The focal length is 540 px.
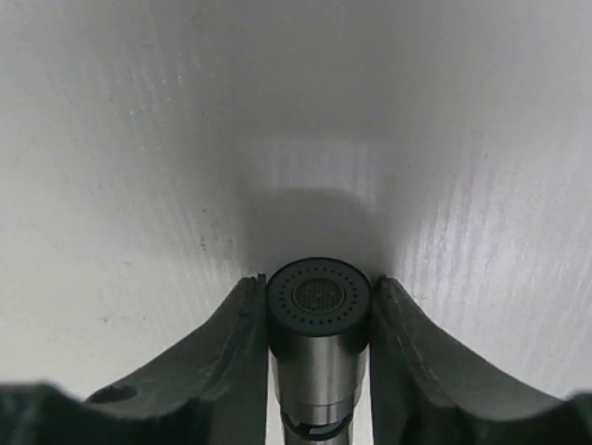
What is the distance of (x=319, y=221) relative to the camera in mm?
140

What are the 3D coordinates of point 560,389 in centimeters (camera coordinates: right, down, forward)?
(8.6, 5.4, 16.9)

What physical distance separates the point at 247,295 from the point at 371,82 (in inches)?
2.17

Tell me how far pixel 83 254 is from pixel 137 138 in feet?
0.151

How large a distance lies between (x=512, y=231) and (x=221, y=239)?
0.252ft

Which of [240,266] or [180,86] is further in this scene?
[240,266]

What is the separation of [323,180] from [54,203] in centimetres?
7.4

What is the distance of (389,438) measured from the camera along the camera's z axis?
11.0 cm

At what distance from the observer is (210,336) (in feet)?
0.326

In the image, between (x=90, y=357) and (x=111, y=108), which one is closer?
(x=111, y=108)

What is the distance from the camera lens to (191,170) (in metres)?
0.136

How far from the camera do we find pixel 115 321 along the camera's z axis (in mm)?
176

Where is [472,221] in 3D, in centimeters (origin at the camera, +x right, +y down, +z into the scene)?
(4.5, 0.0, 13.4)

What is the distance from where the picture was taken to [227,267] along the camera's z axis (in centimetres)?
15.5

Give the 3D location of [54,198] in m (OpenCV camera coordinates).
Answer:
(-0.065, -0.006, 0.148)

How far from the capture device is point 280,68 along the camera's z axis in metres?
0.117

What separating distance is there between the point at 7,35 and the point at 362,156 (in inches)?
3.27

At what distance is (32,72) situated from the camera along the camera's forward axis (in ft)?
0.412

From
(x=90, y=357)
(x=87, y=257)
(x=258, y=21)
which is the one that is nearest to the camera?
(x=258, y=21)

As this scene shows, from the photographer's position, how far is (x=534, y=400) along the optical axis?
0.067 metres

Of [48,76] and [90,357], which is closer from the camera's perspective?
[48,76]

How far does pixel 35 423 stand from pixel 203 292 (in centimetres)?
12.6

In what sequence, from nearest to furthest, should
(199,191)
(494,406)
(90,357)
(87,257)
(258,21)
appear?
1. (494,406)
2. (258,21)
3. (199,191)
4. (87,257)
5. (90,357)
